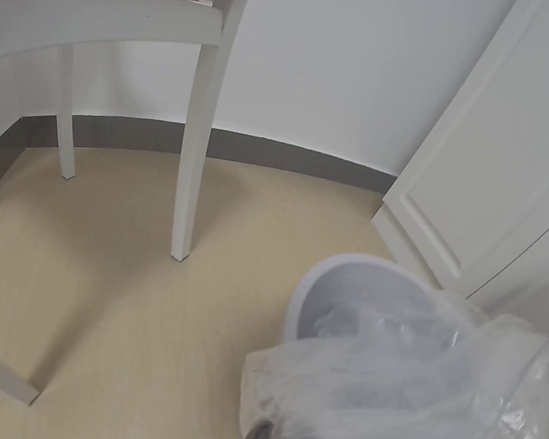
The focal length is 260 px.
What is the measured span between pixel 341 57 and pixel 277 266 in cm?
60.1

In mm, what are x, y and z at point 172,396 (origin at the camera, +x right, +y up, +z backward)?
(-141, -230, -278)

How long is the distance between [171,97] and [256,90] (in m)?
0.221

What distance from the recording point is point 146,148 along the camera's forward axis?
0.707 m

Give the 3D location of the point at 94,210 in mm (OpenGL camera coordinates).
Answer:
(-375, 36, -485)

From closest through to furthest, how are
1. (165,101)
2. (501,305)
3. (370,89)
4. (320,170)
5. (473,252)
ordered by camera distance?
(501,305), (473,252), (165,101), (370,89), (320,170)

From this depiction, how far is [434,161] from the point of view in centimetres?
62.7

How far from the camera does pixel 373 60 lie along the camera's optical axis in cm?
69.5

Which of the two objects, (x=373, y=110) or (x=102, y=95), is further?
(x=373, y=110)

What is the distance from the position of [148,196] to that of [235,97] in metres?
0.355

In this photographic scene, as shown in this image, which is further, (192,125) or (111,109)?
(111,109)

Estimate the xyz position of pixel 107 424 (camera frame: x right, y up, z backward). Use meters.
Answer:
(-0.217, -0.241, -0.220)

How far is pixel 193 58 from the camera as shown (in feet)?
1.972

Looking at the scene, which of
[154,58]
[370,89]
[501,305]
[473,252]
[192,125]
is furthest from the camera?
[370,89]

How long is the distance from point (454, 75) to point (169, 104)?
35.87 inches

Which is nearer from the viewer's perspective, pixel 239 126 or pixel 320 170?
pixel 239 126

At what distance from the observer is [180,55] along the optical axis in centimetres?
58.8

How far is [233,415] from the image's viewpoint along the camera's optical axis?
0.283 meters

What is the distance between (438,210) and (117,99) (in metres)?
0.864

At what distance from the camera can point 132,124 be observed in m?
0.653

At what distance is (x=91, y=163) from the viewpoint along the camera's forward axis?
0.597 meters

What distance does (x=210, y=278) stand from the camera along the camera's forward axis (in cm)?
45.5

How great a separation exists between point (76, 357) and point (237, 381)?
0.238 meters
